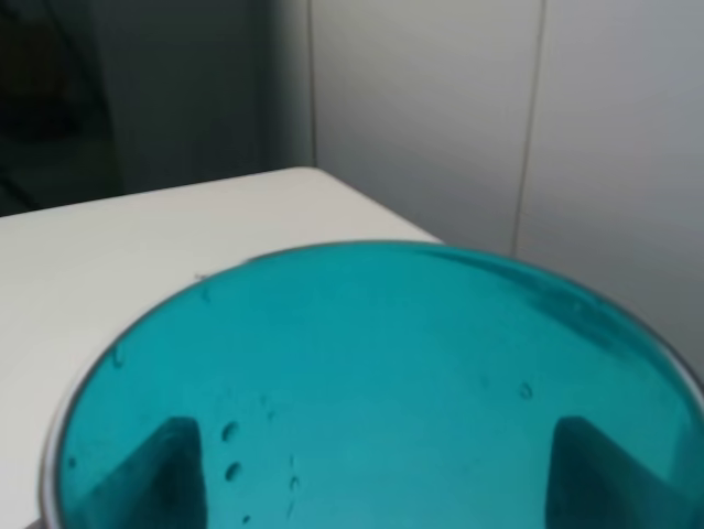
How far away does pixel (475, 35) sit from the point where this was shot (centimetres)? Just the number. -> 64.5
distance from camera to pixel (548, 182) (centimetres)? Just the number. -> 63.3
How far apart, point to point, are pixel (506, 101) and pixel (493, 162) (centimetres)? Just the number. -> 6.7
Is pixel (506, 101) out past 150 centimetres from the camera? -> no
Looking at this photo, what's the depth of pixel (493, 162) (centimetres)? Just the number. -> 68.4
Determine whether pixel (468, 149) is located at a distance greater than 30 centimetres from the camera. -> yes
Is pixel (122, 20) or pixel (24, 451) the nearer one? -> pixel (24, 451)
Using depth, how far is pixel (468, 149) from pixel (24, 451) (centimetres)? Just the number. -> 50.3
